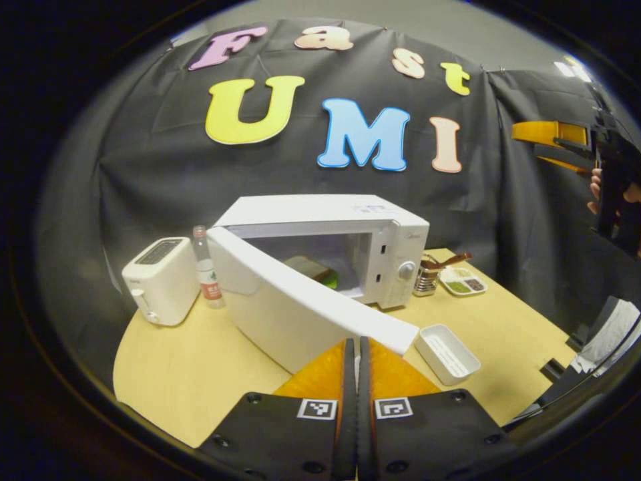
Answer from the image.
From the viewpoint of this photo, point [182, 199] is 24.0 inches away.
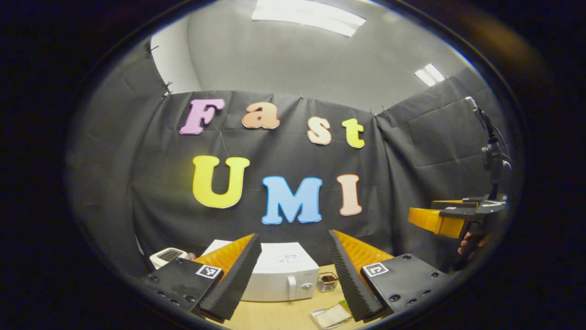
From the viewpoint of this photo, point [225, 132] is 33.0 inches away.
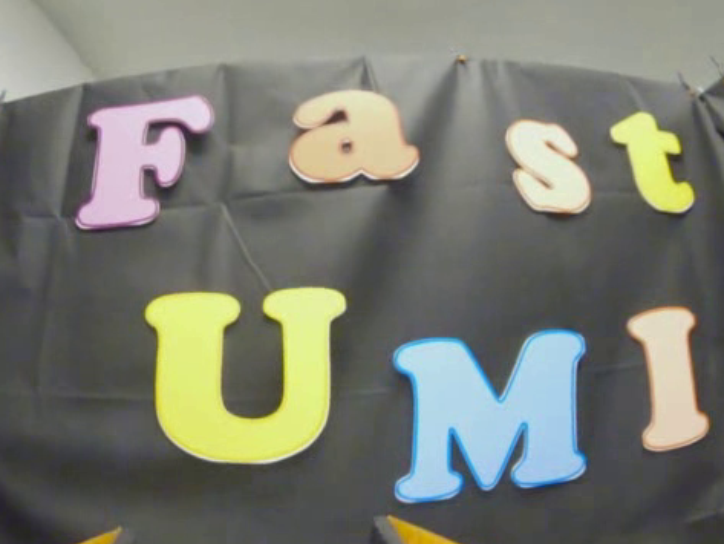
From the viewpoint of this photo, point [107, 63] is 91.1 inches away.
